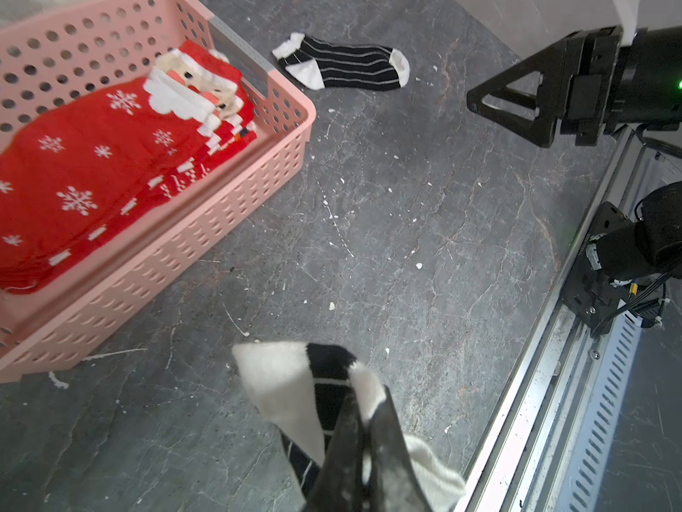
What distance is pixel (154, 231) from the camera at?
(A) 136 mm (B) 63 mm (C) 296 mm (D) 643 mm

(C) 296 mm

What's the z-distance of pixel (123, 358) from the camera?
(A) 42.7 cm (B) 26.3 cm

(B) 26.3 cm

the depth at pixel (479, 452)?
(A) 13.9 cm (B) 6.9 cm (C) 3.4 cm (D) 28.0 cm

(D) 28.0 cm

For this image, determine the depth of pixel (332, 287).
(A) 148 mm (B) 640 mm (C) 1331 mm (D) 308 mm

(D) 308 mm

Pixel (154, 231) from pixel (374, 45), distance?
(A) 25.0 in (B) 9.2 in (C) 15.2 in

(C) 15.2 in

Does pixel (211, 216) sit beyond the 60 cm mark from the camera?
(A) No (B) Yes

(A) No

